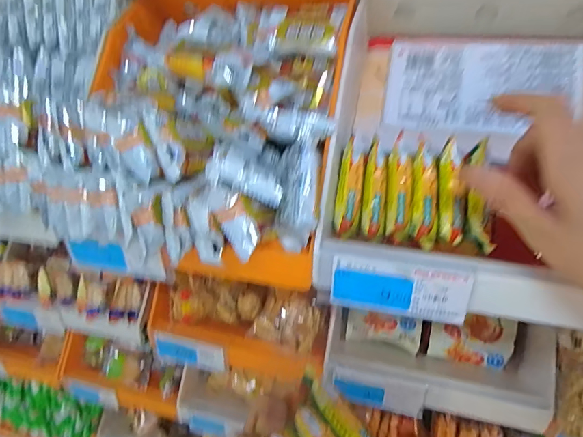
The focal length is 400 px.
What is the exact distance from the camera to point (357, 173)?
31.7cm

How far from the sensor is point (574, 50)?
0.344 meters

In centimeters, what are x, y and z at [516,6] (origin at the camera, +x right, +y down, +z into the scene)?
(19.8, -18.7, 35.1)

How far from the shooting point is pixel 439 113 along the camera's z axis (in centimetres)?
36.3

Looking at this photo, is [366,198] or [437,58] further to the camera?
[437,58]

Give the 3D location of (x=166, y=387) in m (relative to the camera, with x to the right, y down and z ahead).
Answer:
(-0.193, 0.261, 0.616)

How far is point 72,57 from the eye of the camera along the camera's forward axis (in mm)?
399

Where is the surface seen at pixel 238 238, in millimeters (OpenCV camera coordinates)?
(-35, 13, 264)

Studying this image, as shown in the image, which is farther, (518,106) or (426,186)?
(426,186)

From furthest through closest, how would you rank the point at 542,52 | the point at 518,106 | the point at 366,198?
the point at 542,52
the point at 366,198
the point at 518,106

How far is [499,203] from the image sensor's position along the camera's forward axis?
23.9cm

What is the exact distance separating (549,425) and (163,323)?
416 mm

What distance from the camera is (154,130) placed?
0.288m

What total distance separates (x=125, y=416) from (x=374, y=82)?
770 mm

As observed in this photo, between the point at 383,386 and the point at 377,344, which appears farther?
the point at 377,344

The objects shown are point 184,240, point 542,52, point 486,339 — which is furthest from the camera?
point 486,339

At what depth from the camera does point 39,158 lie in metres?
0.314

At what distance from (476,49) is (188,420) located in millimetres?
626

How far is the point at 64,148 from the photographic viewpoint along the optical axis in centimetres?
31.0

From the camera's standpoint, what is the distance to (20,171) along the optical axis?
0.314 m

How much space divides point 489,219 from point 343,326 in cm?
25.5

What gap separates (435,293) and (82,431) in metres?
0.764

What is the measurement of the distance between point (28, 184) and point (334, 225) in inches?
9.54
